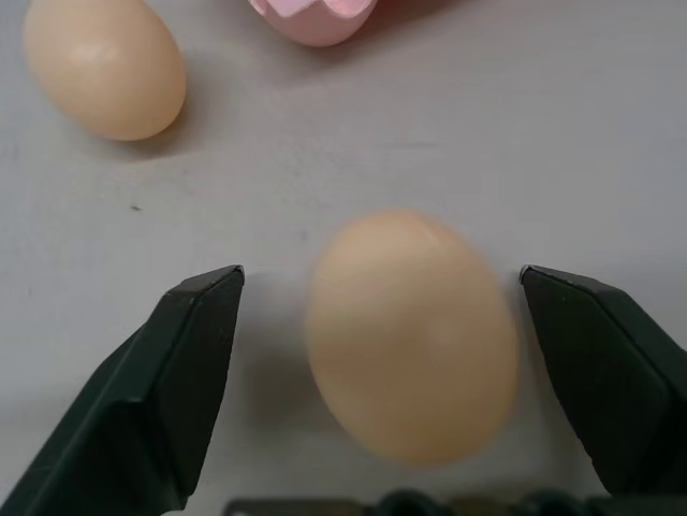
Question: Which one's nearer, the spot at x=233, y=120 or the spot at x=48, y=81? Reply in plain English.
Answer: Depth-wise, of the spot at x=233, y=120 and the spot at x=48, y=81, the nearer is the spot at x=48, y=81.

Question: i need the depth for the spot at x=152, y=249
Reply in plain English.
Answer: The photo places the spot at x=152, y=249 at a depth of 11.0 cm.

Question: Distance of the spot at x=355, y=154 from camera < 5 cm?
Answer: no

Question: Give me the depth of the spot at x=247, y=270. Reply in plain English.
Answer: The distance from the camera to the spot at x=247, y=270 comes out to 10.7 cm.

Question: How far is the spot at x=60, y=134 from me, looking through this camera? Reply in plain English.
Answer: From the viewpoint of this photo, the spot at x=60, y=134 is 12.9 cm away.

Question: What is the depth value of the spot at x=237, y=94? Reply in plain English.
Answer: In this image, the depth of the spot at x=237, y=94 is roughly 13.2 cm.

